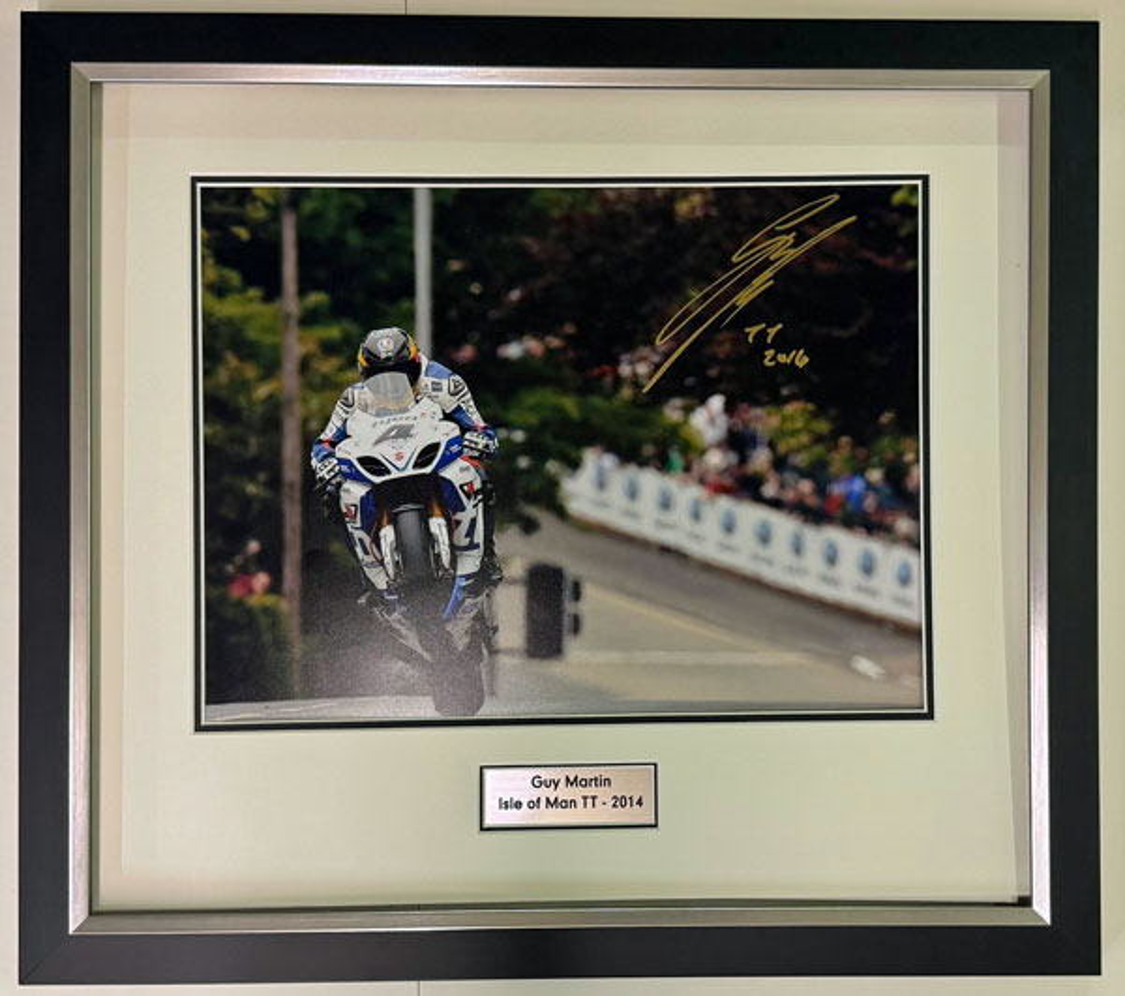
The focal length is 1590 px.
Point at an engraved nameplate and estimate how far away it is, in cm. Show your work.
Position in the image: (569, 796)
Edge pixels: (480, 798), (655, 794)
Size in pixels = √((655 − 480)² + (798 − 794)²) = 175 px
True size ≈ 9.7 cm
Distance = focal length × true size ÷ size in pixels = 1590 × 9.7 ÷ 175 = 88.1 cm
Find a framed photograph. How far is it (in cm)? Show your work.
Position in the image: (561, 496)
Edge pixels: (29, 511), (1094, 481)
Size in pixels = √((1094 − 29)² + (511 − 481)²) = 1065 px
True size ≈ 59.0 cm
Distance = focal length × true size ÷ size in pixels = 1590 × 59.0 ÷ 1065 = 88.1 cm
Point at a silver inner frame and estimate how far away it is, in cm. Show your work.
Position in the image: (565, 912)
Edge pixels: (77, 537), (1045, 492)
Size in pixels = √((1045 − 77)² + (537 − 492)²) = 969 px
True size ≈ 53.6 cm
Distance = focal length × true size ÷ size in pixels = 1590 × 53.6 ÷ 969 = 88.0 cm
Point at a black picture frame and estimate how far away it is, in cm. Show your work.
Position in the image: (559, 944)
Edge pixels: (27, 561), (1092, 464)
Size in pixels = √((1092 − 27)² + (561 − 464)²) = 1069 px
True size ≈ 59.2 cm
Distance = focal length × true size ÷ size in pixels = 1590 × 59.2 ÷ 1069 = 88.1 cm
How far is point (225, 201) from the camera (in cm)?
87.6
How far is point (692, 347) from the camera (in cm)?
88.2
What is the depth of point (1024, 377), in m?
0.893
